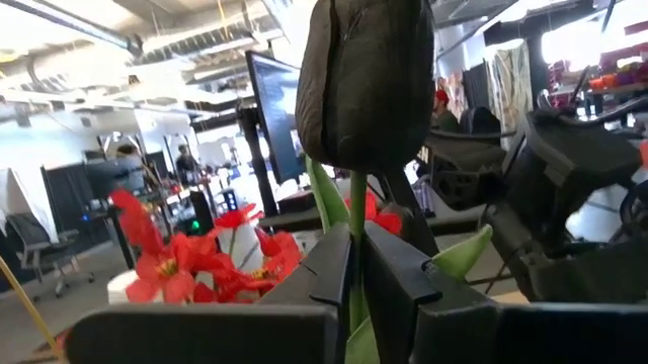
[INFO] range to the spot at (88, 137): 184 in
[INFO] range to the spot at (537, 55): 131 in
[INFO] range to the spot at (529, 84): 133 in
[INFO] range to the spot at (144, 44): 148 in
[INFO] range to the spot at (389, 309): 3 in
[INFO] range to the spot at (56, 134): 176 in
